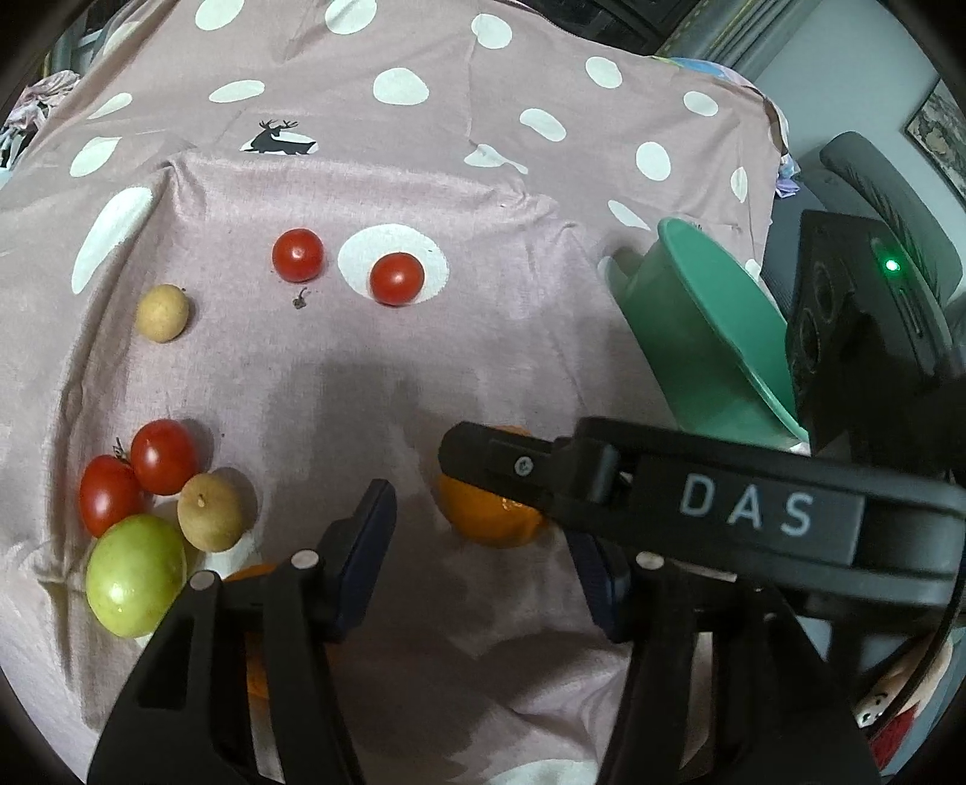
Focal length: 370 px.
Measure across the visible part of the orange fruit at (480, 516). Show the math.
Physical size: about 3.8 cm
Opposite edges: (438, 500), (535, 537)
Apparent size = sqrt((535 - 438)^2 + (537 - 500)^2) = 104 px
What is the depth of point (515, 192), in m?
0.24
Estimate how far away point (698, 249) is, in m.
0.27
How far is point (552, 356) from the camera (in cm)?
20.7
